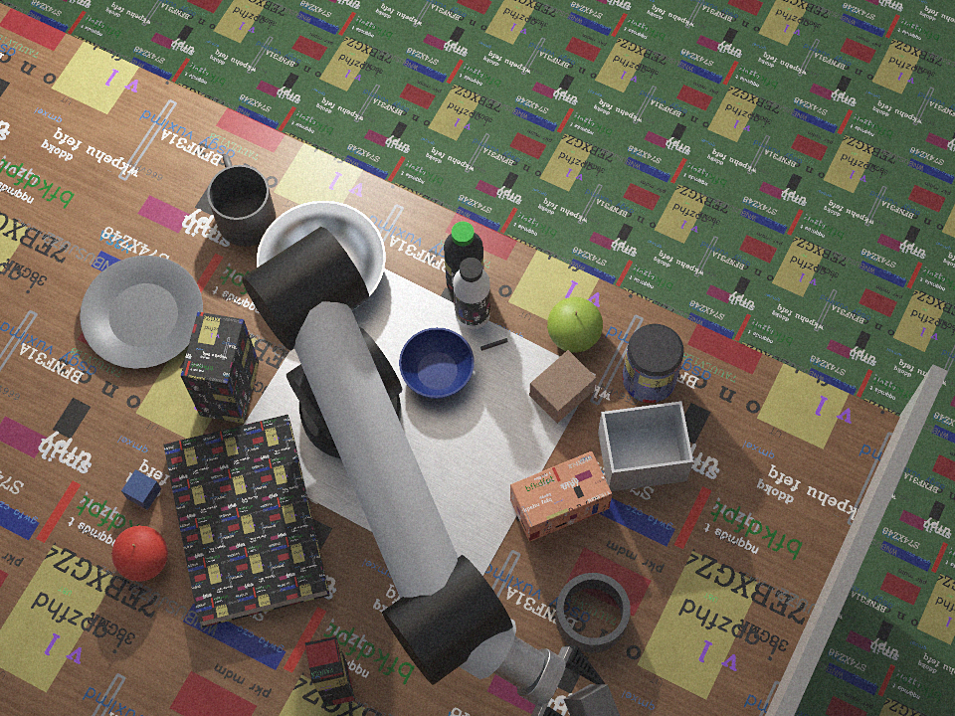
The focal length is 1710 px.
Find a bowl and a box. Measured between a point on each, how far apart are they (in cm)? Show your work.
Bowl: at (436, 363), depth ≈ 234.5 cm
Box: at (560, 496), depth ≈ 220.6 cm
Difference in the image plane ≈ 23.7 cm
Depth difference = 234.5 - 220.6 = 13.9 cm
Straight-line distance = √(difference in the image plane² + depth difference²) = √(23.7² + 13.9²) = 27.5 cm
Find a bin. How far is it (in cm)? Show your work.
Location: (645, 446)
Edges: (640, 407), (650, 485)
Size in the image = √((650 - 640)² + (485 - 407)²) = 79 px
Actual size ≈ 10.4 cm
Depth = focal length · actual size / size in the image = 1710 · 10.4 / 79 = 225.1 cm
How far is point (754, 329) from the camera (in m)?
3.193
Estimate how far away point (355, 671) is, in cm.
219.6
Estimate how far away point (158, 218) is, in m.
2.438
